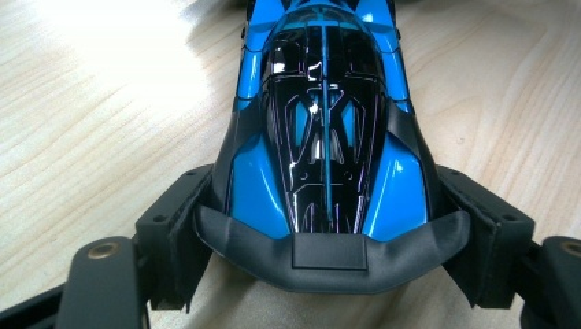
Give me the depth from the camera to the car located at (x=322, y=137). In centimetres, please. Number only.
7.7
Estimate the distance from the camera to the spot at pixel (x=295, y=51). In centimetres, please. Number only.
9.0
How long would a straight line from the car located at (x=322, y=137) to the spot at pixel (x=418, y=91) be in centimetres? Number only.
8.4
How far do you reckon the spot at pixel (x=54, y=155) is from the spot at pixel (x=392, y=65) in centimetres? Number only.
13.9
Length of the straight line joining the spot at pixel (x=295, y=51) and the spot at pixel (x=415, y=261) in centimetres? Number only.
6.6
